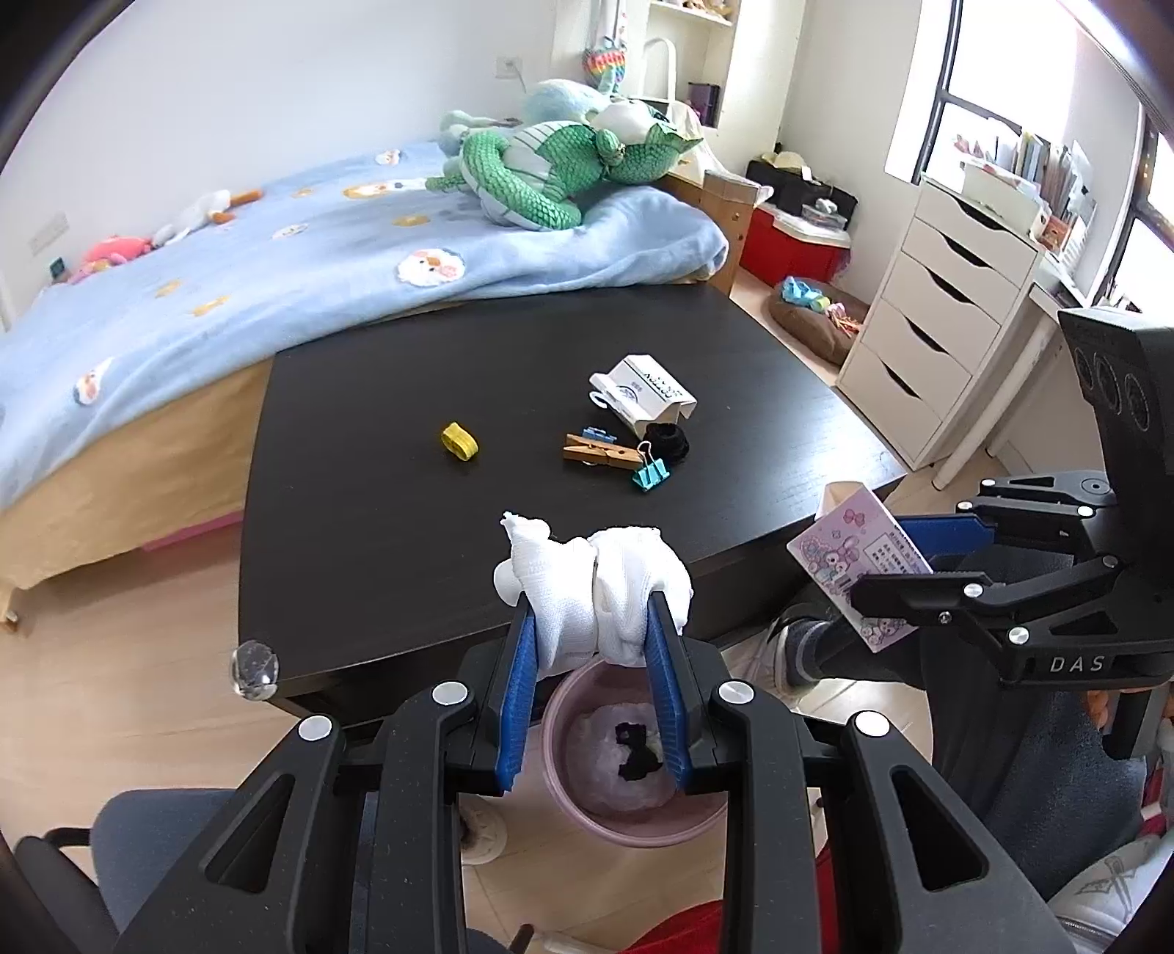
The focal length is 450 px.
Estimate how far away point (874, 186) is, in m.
1.168
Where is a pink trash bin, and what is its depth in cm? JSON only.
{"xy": [674, 829], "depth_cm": 34.0}
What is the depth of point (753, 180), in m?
1.399
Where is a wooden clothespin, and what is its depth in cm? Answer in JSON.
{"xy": [580, 448], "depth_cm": 33.6}
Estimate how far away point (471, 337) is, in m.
0.445
